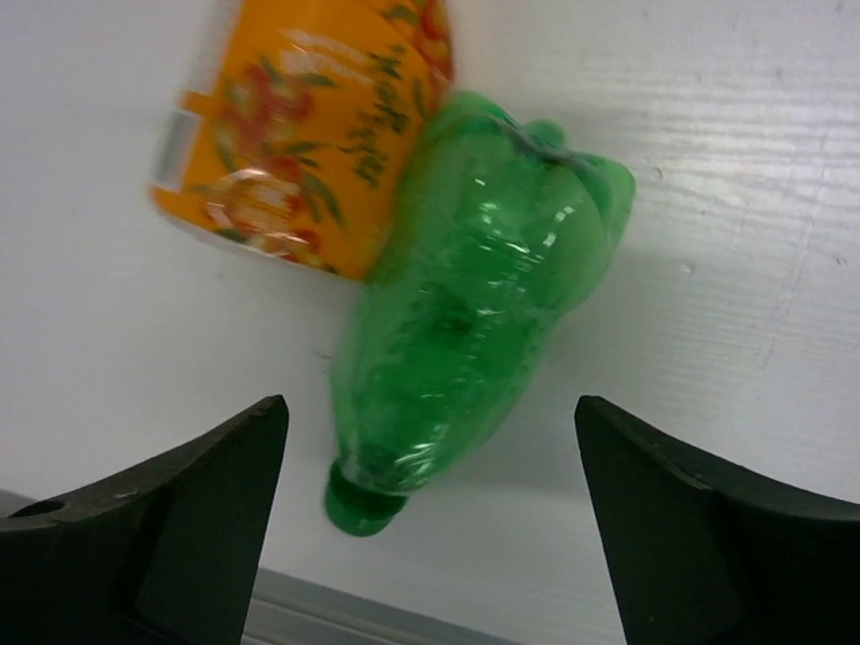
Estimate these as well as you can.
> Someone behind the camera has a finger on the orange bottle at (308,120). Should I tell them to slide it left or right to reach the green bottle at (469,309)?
right
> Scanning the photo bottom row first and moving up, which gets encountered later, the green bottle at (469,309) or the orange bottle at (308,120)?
the orange bottle
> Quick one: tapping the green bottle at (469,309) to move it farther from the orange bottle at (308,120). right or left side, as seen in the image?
left
